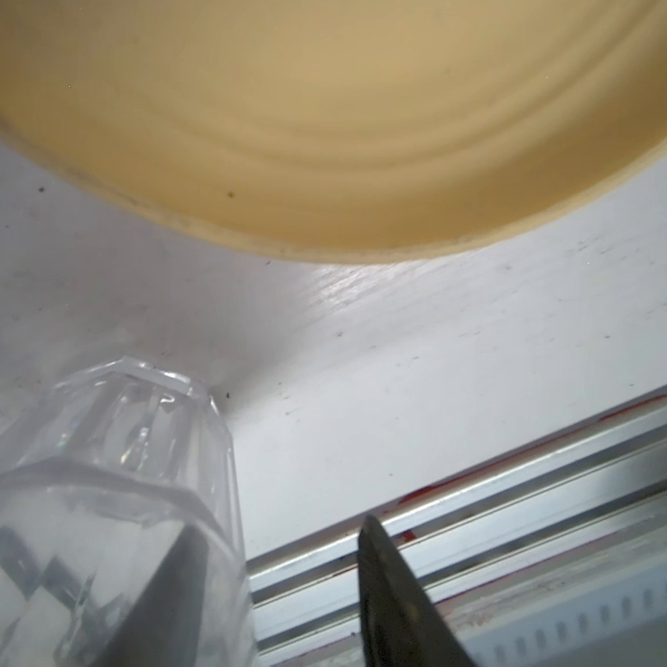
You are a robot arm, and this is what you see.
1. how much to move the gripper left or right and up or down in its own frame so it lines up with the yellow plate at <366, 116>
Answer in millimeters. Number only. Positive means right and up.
[20, 85]
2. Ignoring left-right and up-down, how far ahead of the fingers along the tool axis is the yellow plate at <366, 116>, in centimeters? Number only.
3.3
